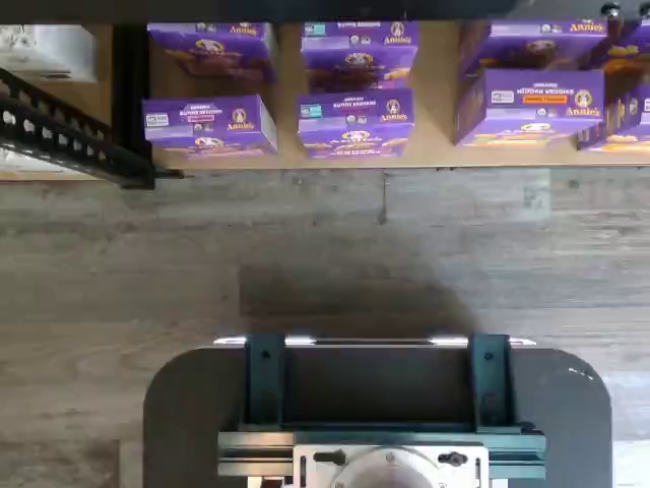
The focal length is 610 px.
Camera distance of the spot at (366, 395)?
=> The spot at (366, 395) has a depth from the camera of 669 millimetres.
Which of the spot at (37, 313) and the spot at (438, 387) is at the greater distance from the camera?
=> Looking at the spot at (37, 313) and the spot at (438, 387), the one further back is the spot at (37, 313).
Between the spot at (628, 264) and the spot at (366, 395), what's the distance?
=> Going straight from the spot at (628, 264) to the spot at (366, 395) covers 558 millimetres.
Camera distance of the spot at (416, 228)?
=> Measured from the camera, the spot at (416, 228) is 997 millimetres away.
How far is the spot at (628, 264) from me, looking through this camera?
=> The depth of the spot at (628, 264) is 988 millimetres.
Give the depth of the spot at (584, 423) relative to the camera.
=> The camera depth at the spot at (584, 423) is 664 millimetres.
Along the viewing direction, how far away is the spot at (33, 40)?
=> From the lens, the spot at (33, 40) is about 745 millimetres away.
